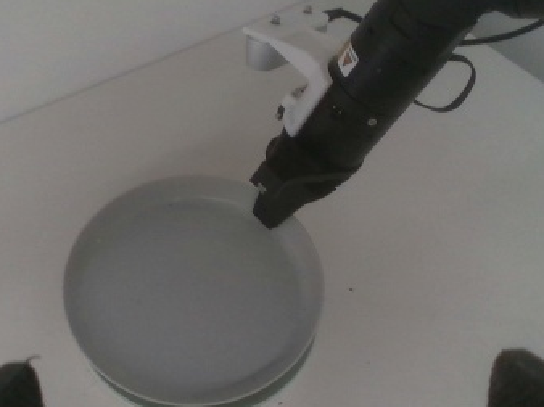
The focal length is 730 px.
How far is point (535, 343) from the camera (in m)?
0.58
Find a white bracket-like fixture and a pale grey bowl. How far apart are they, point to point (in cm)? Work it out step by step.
White bracket-like fixture: at (288, 45), depth ≈ 46.6 cm
Pale grey bowl: at (185, 288), depth ≈ 57.5 cm
Gap across the image ≈ 18.1 cm
Depth gap = 57.5 - 46.6 = 10.9 cm
Distance = √(gap across the image² + depth gap²) = √(18.1² + 10.9²) = 21.1 cm
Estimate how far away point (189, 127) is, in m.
0.72
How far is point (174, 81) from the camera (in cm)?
75.8
